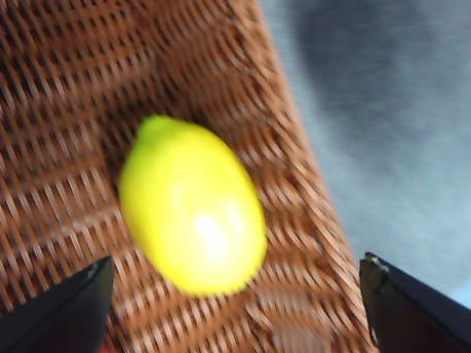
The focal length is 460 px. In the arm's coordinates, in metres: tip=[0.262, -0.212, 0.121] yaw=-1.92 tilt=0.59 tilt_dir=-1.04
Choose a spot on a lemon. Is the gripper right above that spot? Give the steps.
Lemon: pixel (192, 207)
Where the gripper would land: (185, 255)
Offset right in the image ~ 0.002 m
Offset up in the image ~ 0.019 m
Image right, in the arm's axes = (cos(yaw), sin(yaw)) = (cos(-1.92), sin(-1.92)) = (-0.342, -0.940)
Image up, in the arm's axes = (-sin(yaw), cos(yaw)) = (0.940, -0.342)
Move = offset right * image right + offset up * image up = 0.002 * (-0.342, -0.940) + 0.019 * (0.940, -0.342) = (0.017, -0.008) m
Target = tip + move = (0.262, -0.212) + (0.017, -0.008) = (0.279, -0.220) m
Distance to move = sqrt(0.017**2 + (-0.008)**2) = 0.019 m
Lined up (within 0.02 m)? 0.019 < 0.02, so yes
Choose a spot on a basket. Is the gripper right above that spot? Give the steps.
Basket: pixel (57, 134)
Where the gripper would land: (185, 255)
Offset right in the image ~ -0.046 m
Offset up in the image ~ 0.053 m
Image right, in the arm's axes = (cos(yaw), sin(yaw)) = (cos(-1.92), sin(-1.92)) = (-0.342, -0.940)
Image up, in the arm's axes = (-sin(yaw), cos(yaw)) = (0.940, -0.342)
Move = offset right * image right + offset up * image up = -0.046 * (-0.342, -0.940) + 0.053 * (0.940, -0.342) = (0.066, 0.025) m
Target = tip + move = (0.262, -0.212) + (0.066, 0.025) = (0.328, -0.187) m
Distance to move = sqrt(0.066**2 + 0.025**2) = 0.071 m
Lined up (within 0.02 m)? 0.071 >= 0.02, so no
